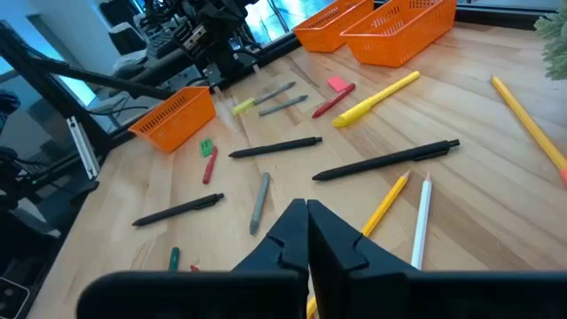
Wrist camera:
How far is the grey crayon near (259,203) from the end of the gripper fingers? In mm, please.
215 millimeters
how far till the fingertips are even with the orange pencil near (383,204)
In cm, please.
12.6 centimeters
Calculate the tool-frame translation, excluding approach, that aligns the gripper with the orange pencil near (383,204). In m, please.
0.078 meters to the right; 0.067 meters down
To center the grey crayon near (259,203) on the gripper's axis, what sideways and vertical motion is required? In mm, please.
35 millimeters to the left; 100 millimeters down
